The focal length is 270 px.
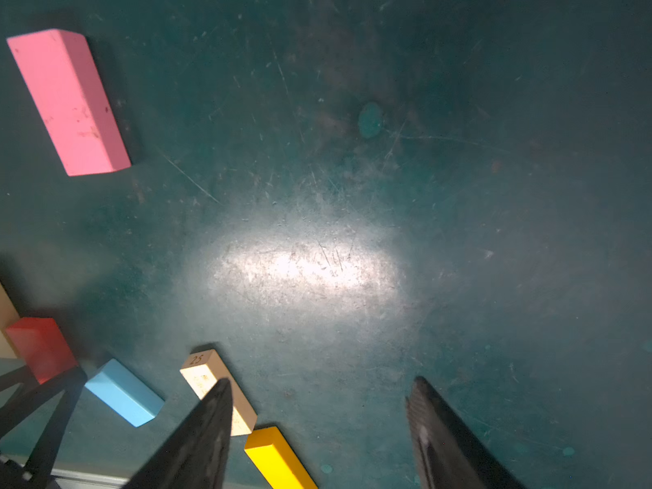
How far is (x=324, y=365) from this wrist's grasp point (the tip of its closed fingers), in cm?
11.8

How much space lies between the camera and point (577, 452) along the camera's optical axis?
0.22 m

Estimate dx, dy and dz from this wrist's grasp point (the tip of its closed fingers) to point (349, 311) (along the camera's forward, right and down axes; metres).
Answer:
(0.091, 0.020, -0.007)

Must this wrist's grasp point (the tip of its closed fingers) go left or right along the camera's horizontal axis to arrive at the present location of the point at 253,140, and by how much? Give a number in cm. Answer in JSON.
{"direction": "left", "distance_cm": 3.5}

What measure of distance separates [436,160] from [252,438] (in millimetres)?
255

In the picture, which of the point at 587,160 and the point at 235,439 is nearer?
the point at 587,160

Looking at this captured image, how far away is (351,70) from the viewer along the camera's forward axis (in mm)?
130

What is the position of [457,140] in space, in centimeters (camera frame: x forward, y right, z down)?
(13.9, 6.5, -4.8)

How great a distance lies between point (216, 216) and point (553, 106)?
18.0 centimetres

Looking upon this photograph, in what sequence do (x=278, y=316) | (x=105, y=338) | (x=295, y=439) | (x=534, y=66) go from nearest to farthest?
(x=534, y=66)
(x=278, y=316)
(x=105, y=338)
(x=295, y=439)

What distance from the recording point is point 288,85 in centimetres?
13.4

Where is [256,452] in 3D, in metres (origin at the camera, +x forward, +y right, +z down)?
(0.236, -0.061, 0.168)

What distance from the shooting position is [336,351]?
20.1cm

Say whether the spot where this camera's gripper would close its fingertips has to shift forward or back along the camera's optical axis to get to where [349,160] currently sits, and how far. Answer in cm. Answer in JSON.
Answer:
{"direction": "forward", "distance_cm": 5.1}

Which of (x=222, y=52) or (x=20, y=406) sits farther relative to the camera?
(x=20, y=406)

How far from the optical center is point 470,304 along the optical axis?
0.18 meters

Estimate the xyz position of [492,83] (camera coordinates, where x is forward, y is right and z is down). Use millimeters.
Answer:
(129, 75, -69)

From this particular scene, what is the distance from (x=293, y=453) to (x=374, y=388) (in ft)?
0.35

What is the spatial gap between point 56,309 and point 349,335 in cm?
23.4

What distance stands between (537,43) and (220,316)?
22.5cm

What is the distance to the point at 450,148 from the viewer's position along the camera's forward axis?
141 mm

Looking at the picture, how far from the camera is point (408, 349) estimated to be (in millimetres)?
195

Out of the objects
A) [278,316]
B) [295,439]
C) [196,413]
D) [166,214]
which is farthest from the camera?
[295,439]

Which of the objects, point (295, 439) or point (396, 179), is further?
point (295, 439)

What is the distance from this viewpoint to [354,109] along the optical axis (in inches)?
5.37

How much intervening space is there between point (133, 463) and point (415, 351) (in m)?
0.33

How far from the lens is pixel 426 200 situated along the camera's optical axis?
0.15 metres
